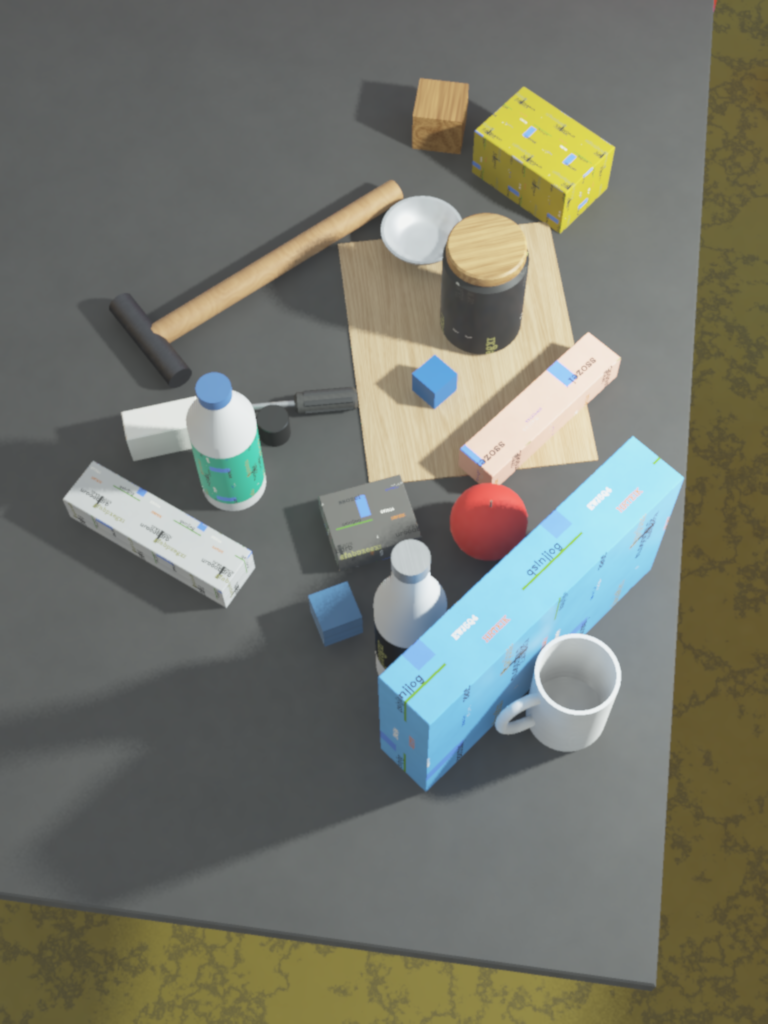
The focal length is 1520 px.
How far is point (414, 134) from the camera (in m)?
1.599
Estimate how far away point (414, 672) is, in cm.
116.6
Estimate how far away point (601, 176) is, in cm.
155.8
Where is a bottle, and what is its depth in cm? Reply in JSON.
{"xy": [405, 603], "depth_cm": 120.1}
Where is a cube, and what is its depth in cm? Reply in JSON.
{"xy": [336, 613], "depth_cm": 134.8}
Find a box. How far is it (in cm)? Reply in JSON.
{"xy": [368, 521], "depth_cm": 139.8}
